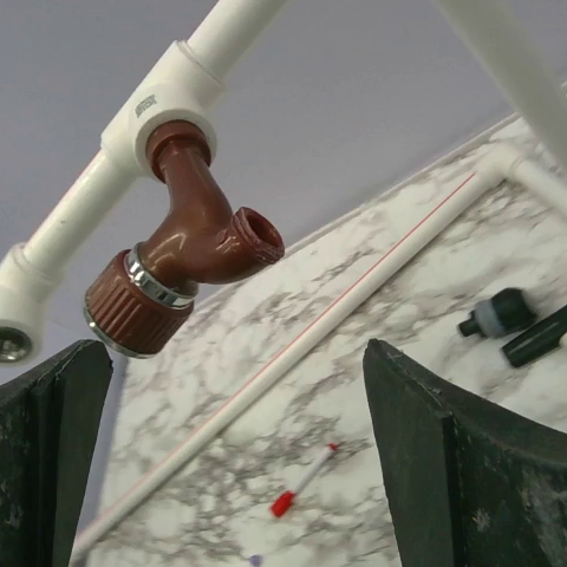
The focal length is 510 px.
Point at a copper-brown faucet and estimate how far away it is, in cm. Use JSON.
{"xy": [209, 247], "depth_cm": 16.2}
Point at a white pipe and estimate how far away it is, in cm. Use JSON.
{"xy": [483, 24], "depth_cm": 25.2}
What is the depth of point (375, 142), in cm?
63.9
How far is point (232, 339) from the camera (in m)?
0.801
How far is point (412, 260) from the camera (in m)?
0.602
